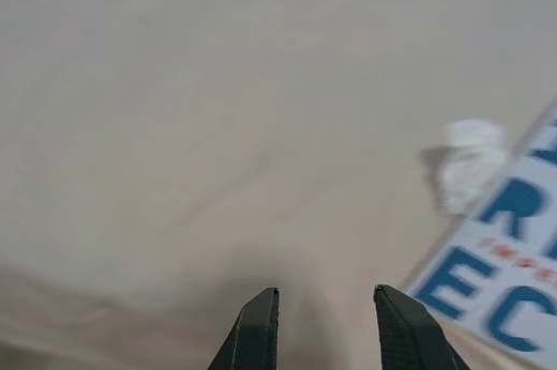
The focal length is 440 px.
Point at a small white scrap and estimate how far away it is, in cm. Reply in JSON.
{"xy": [468, 170], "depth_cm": 25.7}
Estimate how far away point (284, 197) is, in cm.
27.3
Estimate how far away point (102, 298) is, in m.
0.26
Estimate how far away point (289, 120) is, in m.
0.30
